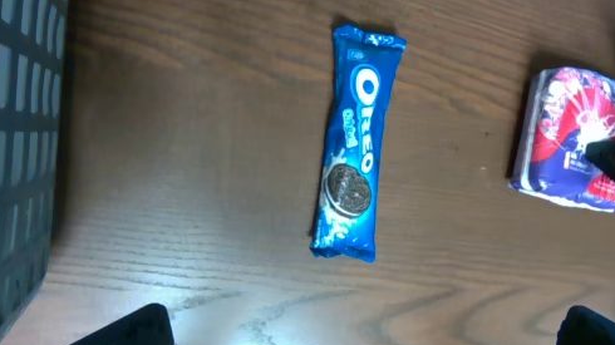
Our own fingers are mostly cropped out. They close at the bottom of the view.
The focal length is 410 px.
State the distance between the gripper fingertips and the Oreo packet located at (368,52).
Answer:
The Oreo packet located at (368,52) lies roughly 28.7 centimeters from the fingertips.
